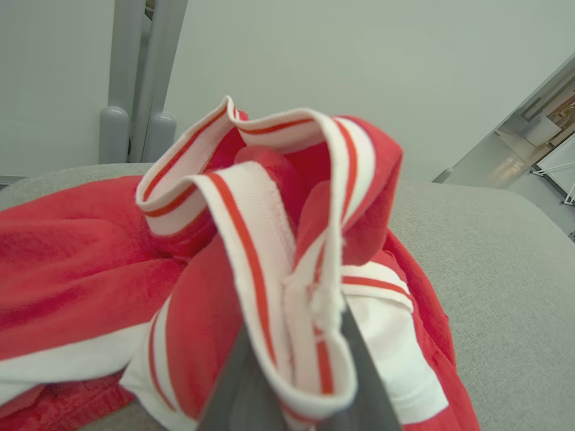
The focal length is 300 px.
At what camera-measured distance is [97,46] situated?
0.34 meters

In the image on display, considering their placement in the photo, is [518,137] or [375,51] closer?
[375,51]

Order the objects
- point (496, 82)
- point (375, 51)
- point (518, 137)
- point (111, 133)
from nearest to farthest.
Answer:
point (111, 133) < point (375, 51) < point (496, 82) < point (518, 137)

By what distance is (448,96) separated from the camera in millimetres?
647

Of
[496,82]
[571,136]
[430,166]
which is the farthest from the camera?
[571,136]

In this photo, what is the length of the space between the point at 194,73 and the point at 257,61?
3.67 inches

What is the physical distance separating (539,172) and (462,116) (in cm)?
266.7

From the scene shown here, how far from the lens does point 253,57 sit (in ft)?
1.39

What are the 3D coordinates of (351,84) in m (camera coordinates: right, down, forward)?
(0.118, -0.239, 0.526)

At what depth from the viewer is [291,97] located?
503 millimetres

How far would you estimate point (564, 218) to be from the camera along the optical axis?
2.23 meters

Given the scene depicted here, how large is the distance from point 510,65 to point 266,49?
0.58 metres

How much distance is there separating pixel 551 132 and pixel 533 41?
3.21 m

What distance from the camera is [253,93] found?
47.1cm

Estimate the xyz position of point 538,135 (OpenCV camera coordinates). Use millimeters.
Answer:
(2652, -846, 2979)

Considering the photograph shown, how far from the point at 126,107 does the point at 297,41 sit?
10.40 inches

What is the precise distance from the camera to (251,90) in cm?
46.4

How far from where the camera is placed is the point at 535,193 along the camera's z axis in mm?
2323

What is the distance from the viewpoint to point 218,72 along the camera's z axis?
1.384ft

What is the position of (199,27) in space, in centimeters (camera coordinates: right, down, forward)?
(-11.2, -24.1, 36.6)

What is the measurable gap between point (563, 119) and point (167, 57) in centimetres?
392.7

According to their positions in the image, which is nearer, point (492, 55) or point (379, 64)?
point (379, 64)

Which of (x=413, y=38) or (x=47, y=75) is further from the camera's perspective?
(x=413, y=38)
